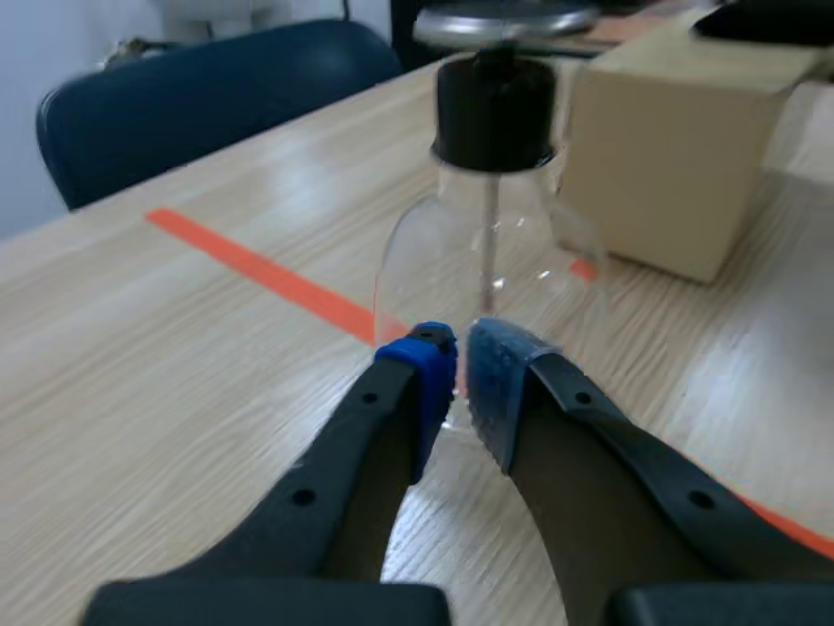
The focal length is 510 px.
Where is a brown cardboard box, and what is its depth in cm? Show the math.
Pixel: (675, 111)
Edges: (577, 85), (757, 170)
Span in the image = sqrt((757 - 577)^2 + (170 - 85)^2) = 199 px
Real span ≈ 9.8 cm
Distance = focal length * real span / span in the image = 510 * 9.8 / 199 = 25.1 cm
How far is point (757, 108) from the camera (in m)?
0.225
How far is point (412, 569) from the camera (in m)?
0.178
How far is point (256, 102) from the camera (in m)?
0.570
